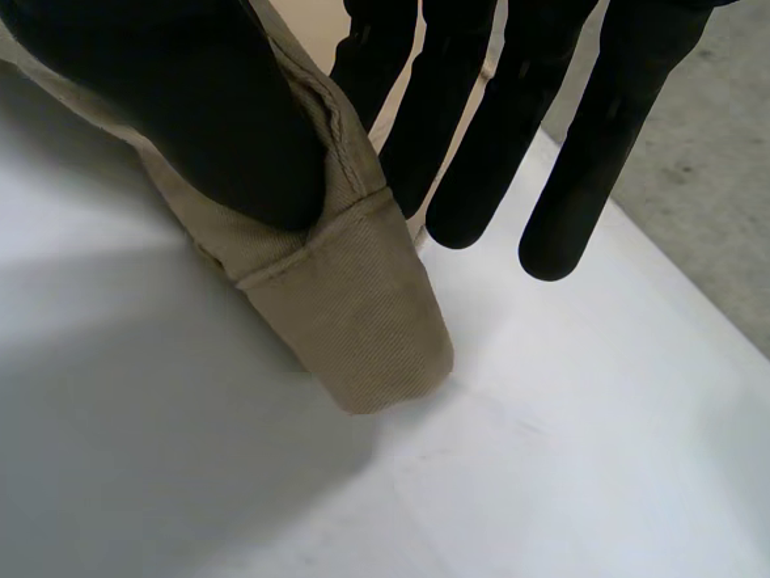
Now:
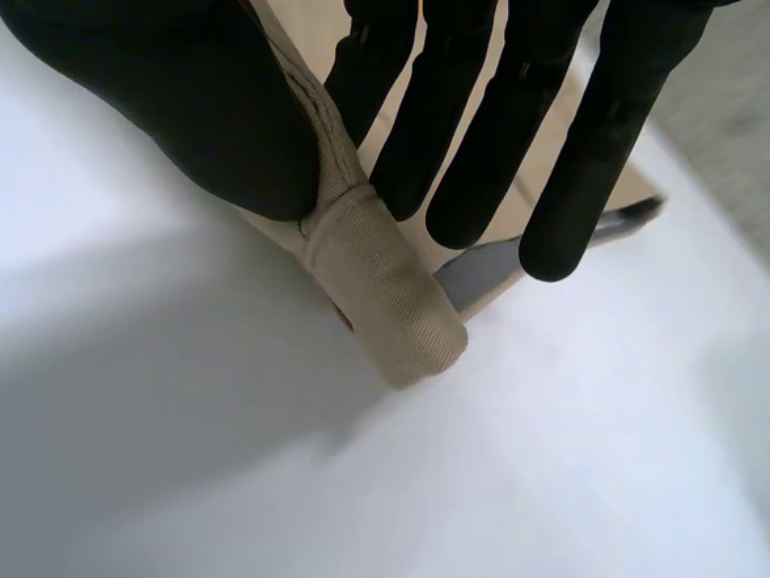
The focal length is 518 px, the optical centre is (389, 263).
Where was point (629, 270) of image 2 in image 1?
[599, 319]
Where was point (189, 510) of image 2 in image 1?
out of view
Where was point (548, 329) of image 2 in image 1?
[515, 392]
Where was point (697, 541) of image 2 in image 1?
out of view
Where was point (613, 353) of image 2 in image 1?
[599, 420]
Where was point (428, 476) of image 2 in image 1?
out of view
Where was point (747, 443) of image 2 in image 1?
out of view
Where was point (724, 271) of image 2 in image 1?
[692, 323]
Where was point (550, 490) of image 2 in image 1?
out of view
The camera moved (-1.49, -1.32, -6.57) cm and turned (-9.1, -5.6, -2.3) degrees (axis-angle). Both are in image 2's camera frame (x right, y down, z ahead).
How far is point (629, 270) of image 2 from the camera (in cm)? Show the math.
Match in image 1: (599, 319)
Lens distortion: small
With the camera's turn undone = (599, 319) rotated by (9.1, 5.6, 2.3) degrees = (658, 247)
Parallax in x = 658 - 629 = 29 px
Pixels from centre = 658 - 389 = 269 px
Depth = (focal length · move right - pixels from centre · move ahead) / parallax = (518 · (-1.49) - 269 · (-6.57)) / 29 = (-771.82 - (-1767.33)) / 29 = 995.51 / 29 = 34.3 cm
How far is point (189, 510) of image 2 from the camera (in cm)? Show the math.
Match in image 1: out of view, so can't triangulate
Estimated depth ≈ 13.8 cm
